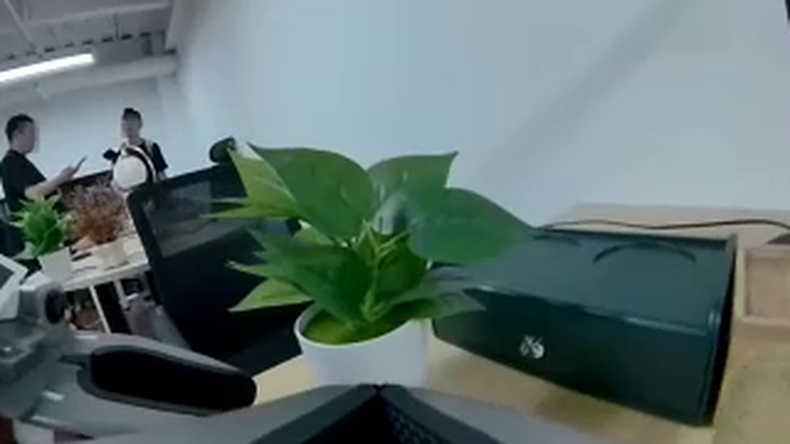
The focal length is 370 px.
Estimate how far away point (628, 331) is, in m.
0.197
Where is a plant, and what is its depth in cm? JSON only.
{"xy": [376, 245], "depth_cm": 23.4}
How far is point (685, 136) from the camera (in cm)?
50.7
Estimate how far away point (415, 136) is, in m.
1.027
